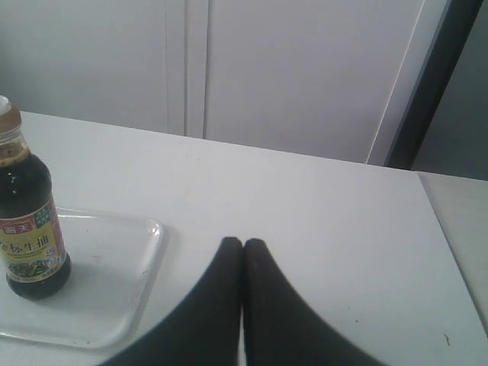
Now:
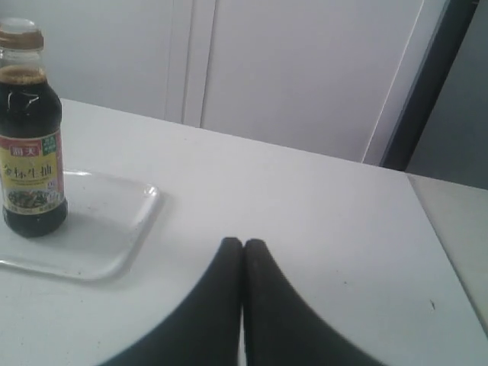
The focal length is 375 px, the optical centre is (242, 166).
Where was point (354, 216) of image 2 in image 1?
[365, 235]
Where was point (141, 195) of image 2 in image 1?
[145, 234]
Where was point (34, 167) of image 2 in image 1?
[30, 241]
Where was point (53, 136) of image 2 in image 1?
[45, 207]
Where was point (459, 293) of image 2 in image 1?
[475, 322]
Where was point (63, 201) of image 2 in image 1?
[65, 260]
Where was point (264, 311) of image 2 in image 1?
on the gripper
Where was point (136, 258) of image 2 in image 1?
[144, 314]
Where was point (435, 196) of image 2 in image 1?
[448, 200]
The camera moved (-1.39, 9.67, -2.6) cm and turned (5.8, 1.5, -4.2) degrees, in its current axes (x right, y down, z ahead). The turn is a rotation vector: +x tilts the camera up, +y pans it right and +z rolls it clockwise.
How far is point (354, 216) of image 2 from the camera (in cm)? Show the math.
Match in image 1: (365, 235)
Lens distortion: small
Corrected for the turn = (365, 235) rotated by (-5.8, -1.5, 4.2) degrees = (350, 283)
Parallax in y = 283 − 216 = 67 px
Pixels from centre = 283 − 166 = 117 px
Depth = (focal length × move down − pixels from centre × move ahead) / parallax = (375 × 9.67 − 117 × (-2.6)) / 67 = (3626.25 − (-304.2)) / 67 = 3930.45 / 67 = 58.7 cm
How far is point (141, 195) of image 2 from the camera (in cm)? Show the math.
Match in image 1: (145, 234)
Lens distortion: small
Corrected for the turn = (145, 234) rotated by (-5.8, -1.5, 4.2) degrees = (126, 267)
Parallax in y = 267 − 195 = 72 px
Pixels from centre = 267 − 166 = 101 px
Depth = (focal length × move down − pixels from centre × move ahead) / parallax = (375 × 9.67 − 101 × (-2.6)) / 72 = (3626.25 − (-262.6)) / 72 = 3888.85 / 72 = 54.0 cm
